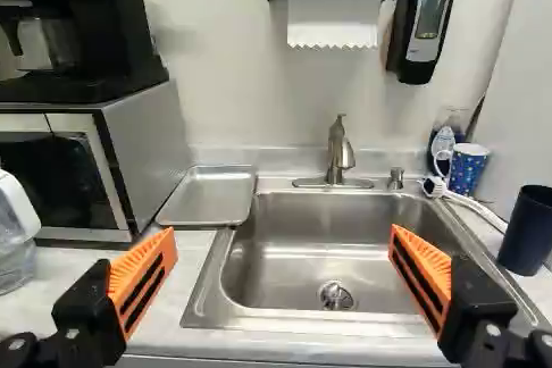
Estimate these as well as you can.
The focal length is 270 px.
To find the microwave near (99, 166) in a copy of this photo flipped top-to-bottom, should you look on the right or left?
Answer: left
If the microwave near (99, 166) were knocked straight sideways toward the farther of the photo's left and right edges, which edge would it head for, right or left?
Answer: right
